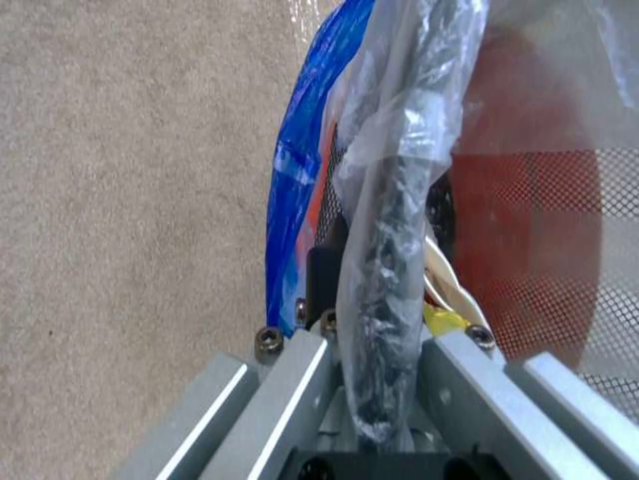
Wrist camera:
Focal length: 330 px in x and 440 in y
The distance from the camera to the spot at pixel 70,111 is 31.8 cm.
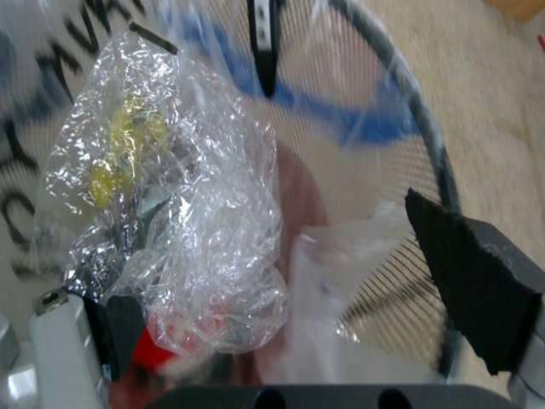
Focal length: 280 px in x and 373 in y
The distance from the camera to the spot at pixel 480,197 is 80.5 cm.
